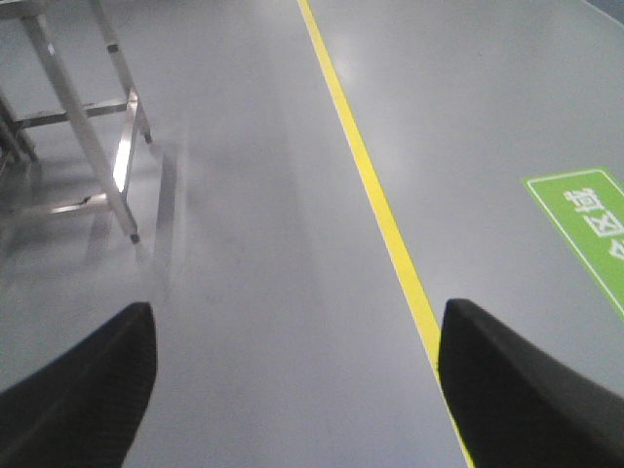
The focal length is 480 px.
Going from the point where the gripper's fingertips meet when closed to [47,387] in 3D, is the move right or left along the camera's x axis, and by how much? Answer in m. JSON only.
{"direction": "left", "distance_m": 0.051}

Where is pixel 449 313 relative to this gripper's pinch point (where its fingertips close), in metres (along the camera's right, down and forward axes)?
(0.042, -0.001, 0.016)

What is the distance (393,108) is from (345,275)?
970 millimetres

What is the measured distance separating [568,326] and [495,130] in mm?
901

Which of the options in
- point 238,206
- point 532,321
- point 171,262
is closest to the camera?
point 532,321

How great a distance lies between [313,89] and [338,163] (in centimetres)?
55.1

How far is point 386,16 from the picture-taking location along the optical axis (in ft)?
8.97

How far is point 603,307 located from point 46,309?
1.44 meters

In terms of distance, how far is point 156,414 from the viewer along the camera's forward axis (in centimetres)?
108.2

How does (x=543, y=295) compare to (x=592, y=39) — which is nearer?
(x=543, y=295)

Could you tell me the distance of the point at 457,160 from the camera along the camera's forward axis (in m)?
1.74

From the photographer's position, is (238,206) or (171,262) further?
(238,206)

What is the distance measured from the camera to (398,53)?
2.41m

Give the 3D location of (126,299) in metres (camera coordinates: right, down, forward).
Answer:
(-0.473, 0.237, 1.314)

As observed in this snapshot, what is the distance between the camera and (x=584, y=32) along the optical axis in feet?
7.88

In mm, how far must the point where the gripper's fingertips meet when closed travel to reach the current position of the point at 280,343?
1118

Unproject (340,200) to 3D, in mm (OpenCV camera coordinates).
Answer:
(127, -38, 1542)

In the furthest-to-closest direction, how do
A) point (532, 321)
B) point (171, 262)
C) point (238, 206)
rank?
point (238, 206), point (171, 262), point (532, 321)

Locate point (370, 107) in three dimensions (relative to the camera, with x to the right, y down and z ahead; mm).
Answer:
(296, -450, 2075)

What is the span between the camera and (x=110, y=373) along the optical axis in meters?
0.11

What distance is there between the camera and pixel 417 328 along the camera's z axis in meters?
1.21

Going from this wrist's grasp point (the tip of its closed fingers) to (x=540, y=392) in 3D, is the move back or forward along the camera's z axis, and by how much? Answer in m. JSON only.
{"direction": "back", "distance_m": 0.026}

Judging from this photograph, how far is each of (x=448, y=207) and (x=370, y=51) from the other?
1221 mm

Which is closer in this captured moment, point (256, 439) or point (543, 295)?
point (256, 439)

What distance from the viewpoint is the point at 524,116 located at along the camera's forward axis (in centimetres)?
192.3

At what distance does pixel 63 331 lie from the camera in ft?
4.09

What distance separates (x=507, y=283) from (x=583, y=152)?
0.75 meters
